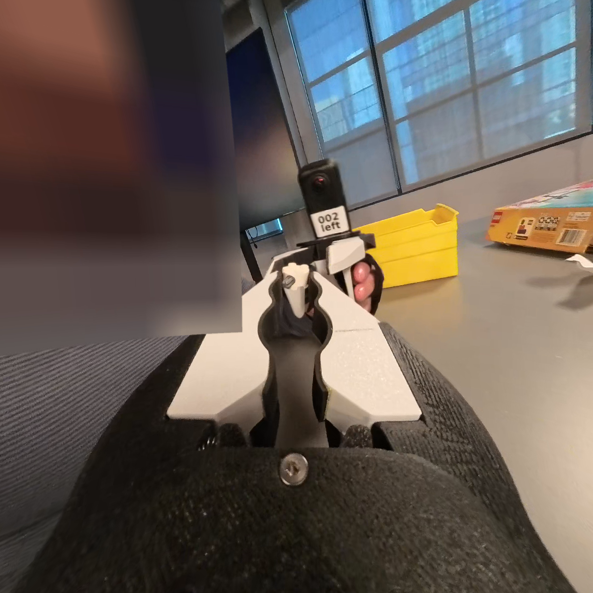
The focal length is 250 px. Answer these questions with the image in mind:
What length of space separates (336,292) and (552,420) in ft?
0.56

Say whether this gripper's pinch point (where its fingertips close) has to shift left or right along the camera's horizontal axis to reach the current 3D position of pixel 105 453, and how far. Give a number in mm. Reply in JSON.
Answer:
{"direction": "left", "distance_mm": 43}

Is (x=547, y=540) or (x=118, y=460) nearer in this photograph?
(x=118, y=460)

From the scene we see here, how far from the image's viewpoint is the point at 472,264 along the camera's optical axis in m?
0.44

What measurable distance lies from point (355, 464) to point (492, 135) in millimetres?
3338

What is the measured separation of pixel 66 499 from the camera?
20.1 cm

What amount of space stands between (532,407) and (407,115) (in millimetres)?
3154

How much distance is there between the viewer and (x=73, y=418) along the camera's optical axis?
7.76 inches

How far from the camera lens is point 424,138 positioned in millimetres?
2529

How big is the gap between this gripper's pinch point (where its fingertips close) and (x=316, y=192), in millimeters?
160

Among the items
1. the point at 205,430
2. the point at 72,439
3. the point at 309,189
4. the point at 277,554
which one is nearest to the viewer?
the point at 277,554

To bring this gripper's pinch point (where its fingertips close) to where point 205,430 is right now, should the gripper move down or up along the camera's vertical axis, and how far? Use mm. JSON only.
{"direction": "down", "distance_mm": 46}

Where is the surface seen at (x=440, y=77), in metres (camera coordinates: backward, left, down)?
(-2.323, -1.348, -2.049)

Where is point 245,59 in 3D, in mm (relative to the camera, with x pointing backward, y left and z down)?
(-1416, 289, -1351)

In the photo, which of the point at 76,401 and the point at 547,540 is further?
the point at 76,401

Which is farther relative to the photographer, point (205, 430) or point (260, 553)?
point (205, 430)

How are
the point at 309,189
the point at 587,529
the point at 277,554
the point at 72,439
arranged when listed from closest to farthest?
the point at 277,554 → the point at 587,529 → the point at 72,439 → the point at 309,189

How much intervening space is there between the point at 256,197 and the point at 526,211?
5.020 ft

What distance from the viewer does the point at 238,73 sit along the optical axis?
1455 millimetres

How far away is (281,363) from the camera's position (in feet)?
1.09

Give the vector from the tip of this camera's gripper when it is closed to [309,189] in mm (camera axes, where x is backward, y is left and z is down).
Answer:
(-120, -14, -104)

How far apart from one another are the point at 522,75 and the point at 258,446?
3.46 meters

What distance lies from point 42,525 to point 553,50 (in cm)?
371.2

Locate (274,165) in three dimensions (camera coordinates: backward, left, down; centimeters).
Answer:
(-158.0, 14.2, -83.5)

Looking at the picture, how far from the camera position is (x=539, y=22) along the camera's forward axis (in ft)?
6.65

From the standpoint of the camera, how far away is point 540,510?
123 mm

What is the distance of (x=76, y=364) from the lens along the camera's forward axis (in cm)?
20.6
